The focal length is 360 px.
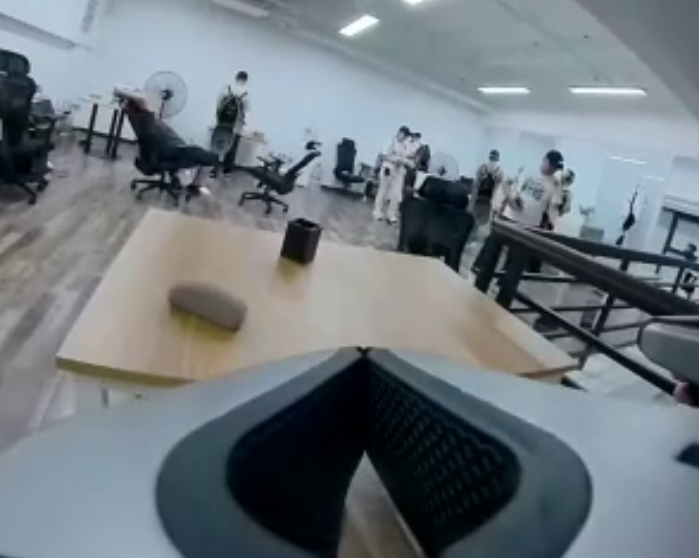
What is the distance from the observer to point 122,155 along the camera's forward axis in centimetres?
492.8

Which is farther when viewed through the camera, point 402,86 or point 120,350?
point 402,86

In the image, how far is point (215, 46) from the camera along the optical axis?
5.305 m

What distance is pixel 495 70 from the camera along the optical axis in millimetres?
5737

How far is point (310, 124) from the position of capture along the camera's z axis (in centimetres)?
627.1

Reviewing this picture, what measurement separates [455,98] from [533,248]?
6545 mm

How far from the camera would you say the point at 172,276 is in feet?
2.746

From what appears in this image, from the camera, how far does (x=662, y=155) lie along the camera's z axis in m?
4.347

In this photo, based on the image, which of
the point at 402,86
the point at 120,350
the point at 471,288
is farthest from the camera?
the point at 402,86

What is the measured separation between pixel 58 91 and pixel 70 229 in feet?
12.391

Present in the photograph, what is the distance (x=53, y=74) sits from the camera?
3.882 m

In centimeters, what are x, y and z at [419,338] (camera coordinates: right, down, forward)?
(17.9, 15.8, 94.6)

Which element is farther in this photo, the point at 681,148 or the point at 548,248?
the point at 681,148

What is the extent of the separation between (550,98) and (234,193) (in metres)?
5.871

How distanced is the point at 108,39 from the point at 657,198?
384.14 inches

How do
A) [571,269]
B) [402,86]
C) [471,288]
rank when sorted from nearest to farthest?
[571,269], [471,288], [402,86]

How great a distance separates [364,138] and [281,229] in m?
3.562

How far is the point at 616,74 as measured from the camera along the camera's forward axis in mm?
4626

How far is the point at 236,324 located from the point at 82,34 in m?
6.486

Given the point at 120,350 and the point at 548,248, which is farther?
the point at 548,248

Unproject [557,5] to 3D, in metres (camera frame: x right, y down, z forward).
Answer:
(2.873, -3.567, 3.453)

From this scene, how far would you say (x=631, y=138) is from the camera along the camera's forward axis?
4.678m

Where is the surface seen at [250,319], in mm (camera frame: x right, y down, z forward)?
(-215, 92, 799)
